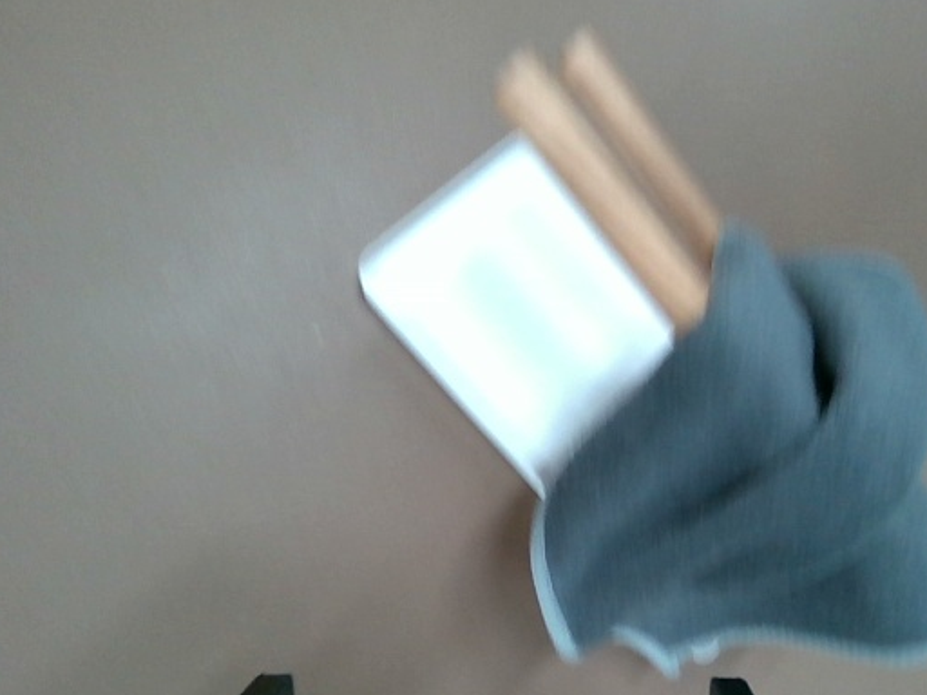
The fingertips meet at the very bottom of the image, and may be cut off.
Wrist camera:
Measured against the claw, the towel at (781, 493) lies right.
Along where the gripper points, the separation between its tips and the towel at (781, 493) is 4 centimeters.
